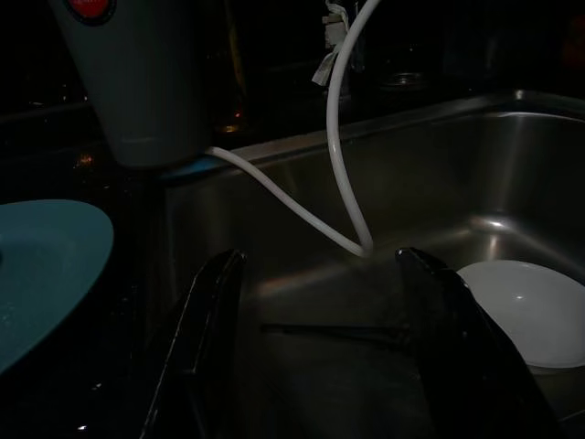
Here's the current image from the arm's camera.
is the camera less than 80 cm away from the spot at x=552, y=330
yes
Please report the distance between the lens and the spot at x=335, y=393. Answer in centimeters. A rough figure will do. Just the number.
39
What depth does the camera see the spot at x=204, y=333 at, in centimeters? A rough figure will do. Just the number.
7
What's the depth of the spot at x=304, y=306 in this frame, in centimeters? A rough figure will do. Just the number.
49
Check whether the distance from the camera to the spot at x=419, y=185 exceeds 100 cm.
no
